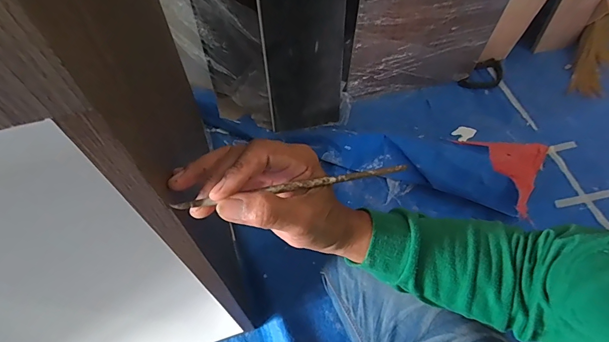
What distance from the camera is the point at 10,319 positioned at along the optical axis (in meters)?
0.738

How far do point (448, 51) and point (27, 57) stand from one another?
102.2 centimetres

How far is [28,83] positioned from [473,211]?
0.904 m

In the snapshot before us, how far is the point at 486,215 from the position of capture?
2.884 ft

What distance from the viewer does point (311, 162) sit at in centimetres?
30.2

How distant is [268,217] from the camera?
0.872ft

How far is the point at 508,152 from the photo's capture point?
3.087 ft

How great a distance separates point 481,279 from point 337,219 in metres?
0.157

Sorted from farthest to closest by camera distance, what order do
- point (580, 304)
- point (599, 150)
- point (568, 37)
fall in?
point (568, 37)
point (599, 150)
point (580, 304)

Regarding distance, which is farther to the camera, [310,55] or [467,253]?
[310,55]

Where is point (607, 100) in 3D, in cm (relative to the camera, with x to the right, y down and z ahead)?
(86.5, -20.1, 107.7)

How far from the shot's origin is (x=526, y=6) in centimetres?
101.1

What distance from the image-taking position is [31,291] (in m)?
0.754

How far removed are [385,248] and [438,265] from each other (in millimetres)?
58

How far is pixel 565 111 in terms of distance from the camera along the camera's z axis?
105.5 cm

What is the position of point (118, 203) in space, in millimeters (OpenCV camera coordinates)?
(-408, 70, 829)

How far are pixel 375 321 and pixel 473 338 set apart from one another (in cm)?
12.0

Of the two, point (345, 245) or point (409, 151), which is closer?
point (345, 245)

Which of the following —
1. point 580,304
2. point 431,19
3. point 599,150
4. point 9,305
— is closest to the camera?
point 580,304

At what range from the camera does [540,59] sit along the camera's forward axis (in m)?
1.173

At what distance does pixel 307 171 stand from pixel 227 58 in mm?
686

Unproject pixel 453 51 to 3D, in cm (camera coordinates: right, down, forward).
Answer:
(39.7, -32.0, 100.8)

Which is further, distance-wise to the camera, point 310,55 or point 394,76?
point 394,76
